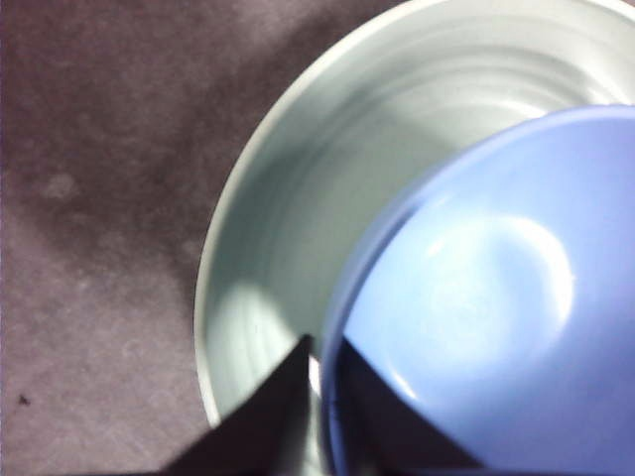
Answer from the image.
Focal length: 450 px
**Depth to the spot at pixel (x=510, y=429), please. Give it in metres.**
0.152 meters.

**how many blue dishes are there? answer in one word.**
one

**How far would I have to move to get from the spot at pixel (x=238, y=303) to the plate near (x=289, y=198) in a straight line? Give it in metres.**
0.036 meters.

**What's the z-distance of the spot at pixel (x=105, y=322) from the camera? Give it in metres.**
0.146 meters.

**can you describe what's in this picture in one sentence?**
a smooth blue bowl sits over a pale greenish-grey dish on a mottled brown surface, with blurry dark gripper fingers at the bottom edge.

**Compute the depth of the plate near (x=289, y=198) in camera coordinates. Give it in metres.**
0.141 meters.

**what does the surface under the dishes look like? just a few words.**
mottled brown with lighter blotches

